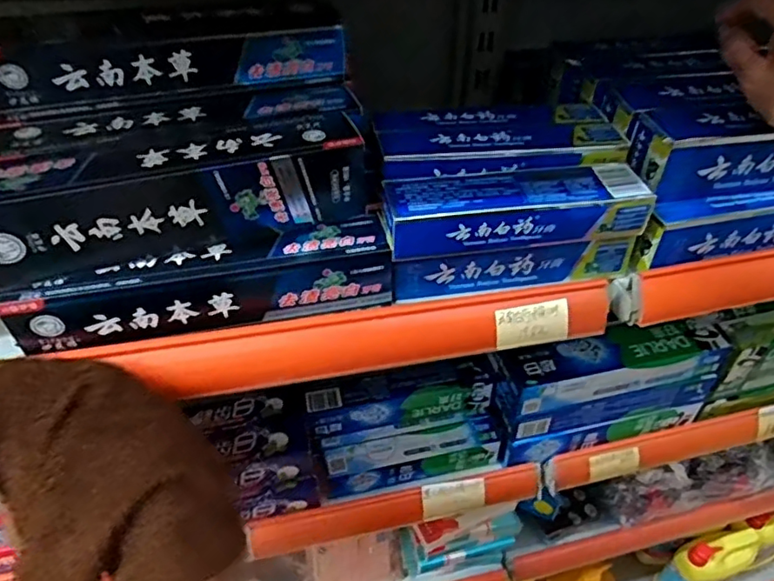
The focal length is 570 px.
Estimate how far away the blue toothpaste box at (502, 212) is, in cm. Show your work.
Edges: (384, 222), (655, 198)
Physical span ~ 18.9 cm
Span in pixels = sqrt((655 - 384)**2 + (222 - 198)**2) = 272 px
Depth = focal length * physical span / span in pixels = 570 * 18.9 / 272 = 39.6 cm
